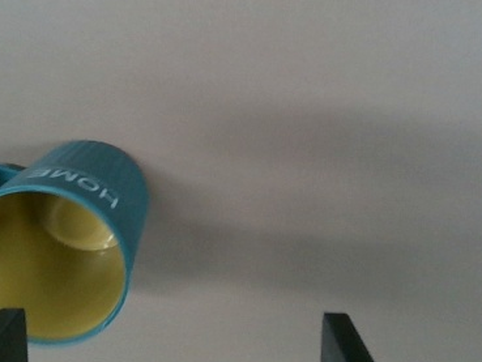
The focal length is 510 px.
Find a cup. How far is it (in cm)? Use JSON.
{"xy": [47, 243], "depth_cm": 31.9}
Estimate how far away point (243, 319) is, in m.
0.344
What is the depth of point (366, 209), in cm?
32.4
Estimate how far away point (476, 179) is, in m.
0.319
